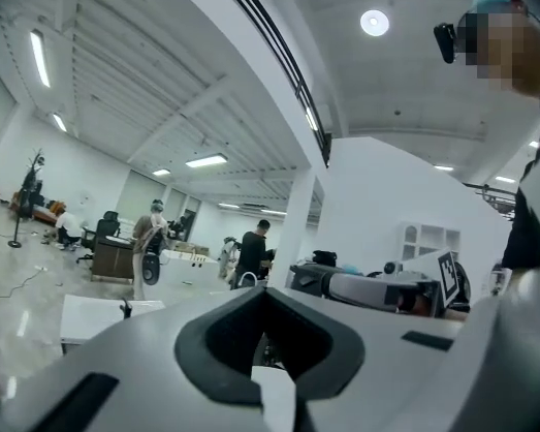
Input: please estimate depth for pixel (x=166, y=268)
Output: 281.0 cm
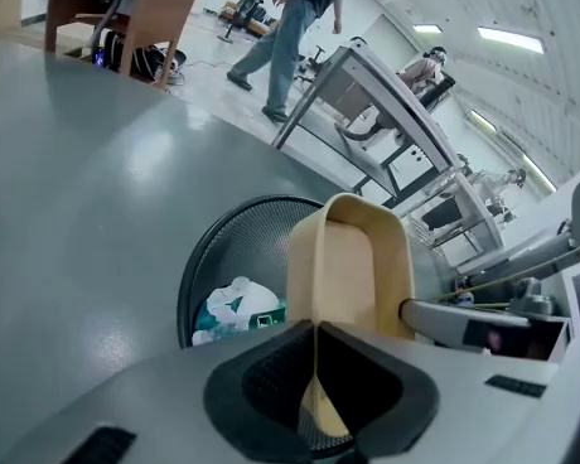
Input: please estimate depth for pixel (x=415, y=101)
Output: 49.0 cm
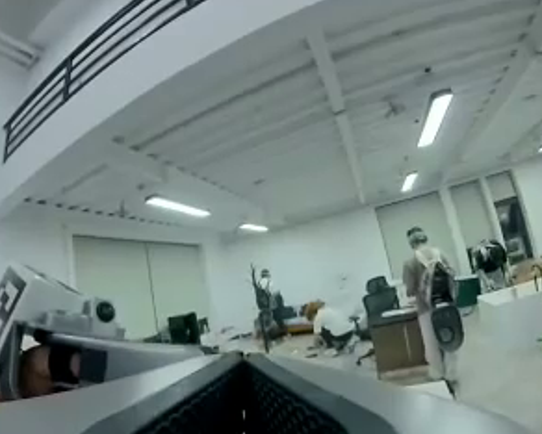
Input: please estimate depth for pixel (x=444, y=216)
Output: 522.9 cm
